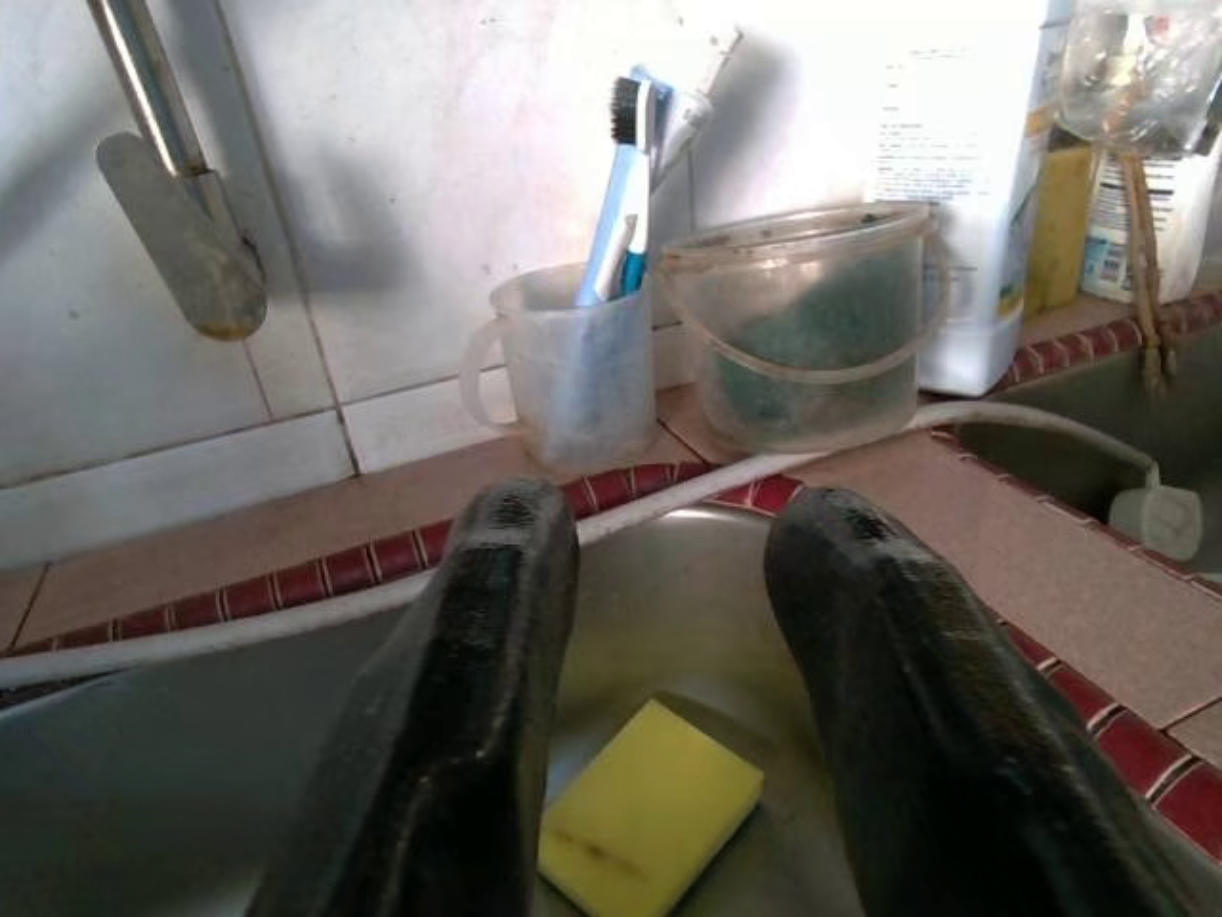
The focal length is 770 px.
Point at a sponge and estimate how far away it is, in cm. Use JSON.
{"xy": [642, 820], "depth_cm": 32.9}
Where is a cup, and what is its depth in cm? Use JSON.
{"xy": [579, 363], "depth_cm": 31.8}
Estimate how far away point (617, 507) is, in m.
0.32
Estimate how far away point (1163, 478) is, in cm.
48.7
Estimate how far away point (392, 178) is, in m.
0.32
